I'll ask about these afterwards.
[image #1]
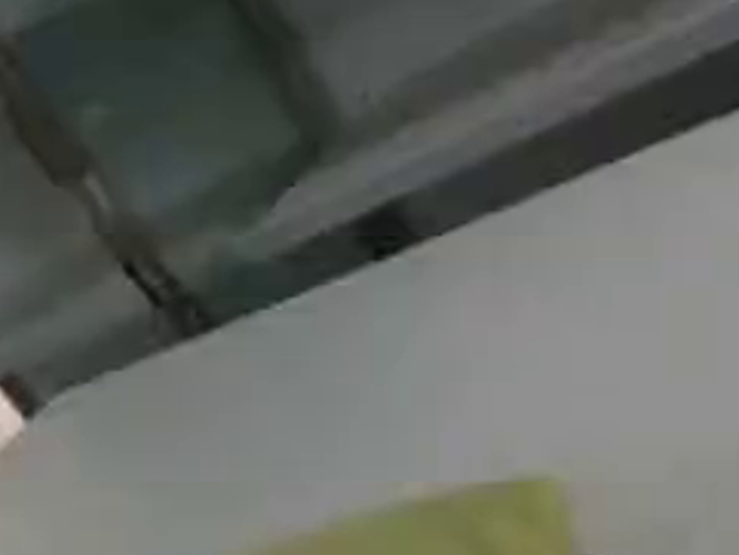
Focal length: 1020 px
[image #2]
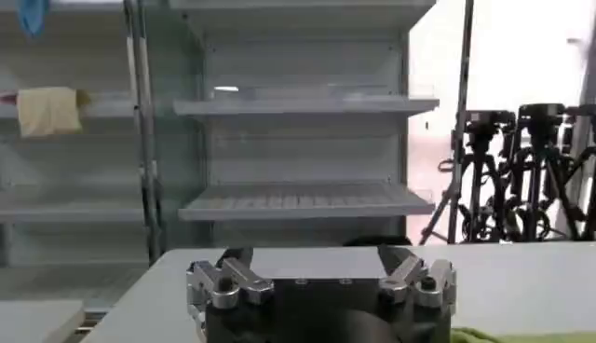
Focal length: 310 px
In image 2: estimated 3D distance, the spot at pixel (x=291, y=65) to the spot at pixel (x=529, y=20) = 49 inches
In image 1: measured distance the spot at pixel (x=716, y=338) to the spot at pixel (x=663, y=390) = 1 inch
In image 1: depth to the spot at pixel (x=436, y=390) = 18 inches
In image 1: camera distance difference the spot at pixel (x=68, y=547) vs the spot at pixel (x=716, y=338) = 8 inches
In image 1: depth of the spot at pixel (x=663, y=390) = 13 inches
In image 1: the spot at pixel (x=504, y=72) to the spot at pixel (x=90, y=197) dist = 19 inches
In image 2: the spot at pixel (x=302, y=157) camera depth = 55 inches
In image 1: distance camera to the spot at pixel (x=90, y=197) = 49 inches
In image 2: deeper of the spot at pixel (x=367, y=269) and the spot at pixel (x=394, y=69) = The spot at pixel (x=394, y=69)
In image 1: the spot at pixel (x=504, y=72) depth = 49 inches
